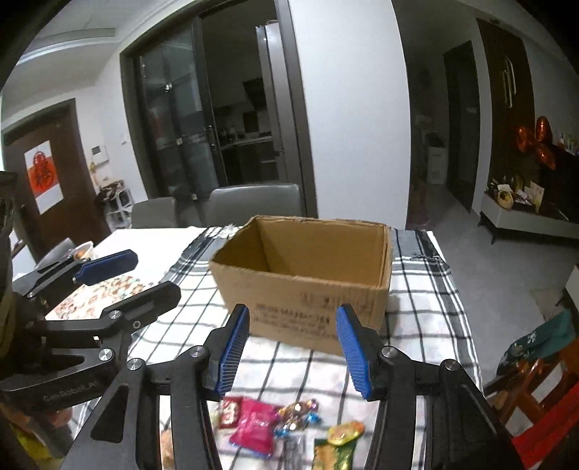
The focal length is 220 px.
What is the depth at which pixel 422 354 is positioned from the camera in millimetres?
273

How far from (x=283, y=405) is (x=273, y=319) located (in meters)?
0.13

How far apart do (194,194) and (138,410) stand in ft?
6.46

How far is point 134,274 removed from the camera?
22.46 inches

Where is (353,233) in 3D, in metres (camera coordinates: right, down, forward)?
(0.095, -0.025, 0.339)

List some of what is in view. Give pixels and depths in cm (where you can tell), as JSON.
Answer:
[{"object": "bowl", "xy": [81, 250]}, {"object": "green packet", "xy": [337, 445]}, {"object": "pink packet", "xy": [255, 427], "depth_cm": 20.8}]

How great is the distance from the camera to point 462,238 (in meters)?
1.65

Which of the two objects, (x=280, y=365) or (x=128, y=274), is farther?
(x=128, y=274)

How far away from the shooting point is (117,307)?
0.09 m

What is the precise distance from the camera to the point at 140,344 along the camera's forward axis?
0.35 m

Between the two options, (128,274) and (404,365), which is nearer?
(404,365)

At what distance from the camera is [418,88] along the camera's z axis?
231.7cm

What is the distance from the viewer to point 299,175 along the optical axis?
1445 mm

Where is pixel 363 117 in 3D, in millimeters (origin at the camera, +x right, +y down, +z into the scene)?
(390, -732, 1038)

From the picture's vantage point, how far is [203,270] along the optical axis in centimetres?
53.8

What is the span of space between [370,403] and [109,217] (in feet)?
8.35

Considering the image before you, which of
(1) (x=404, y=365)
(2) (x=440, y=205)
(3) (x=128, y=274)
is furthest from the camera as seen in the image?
(2) (x=440, y=205)

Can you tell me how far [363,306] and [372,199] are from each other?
1.22 m
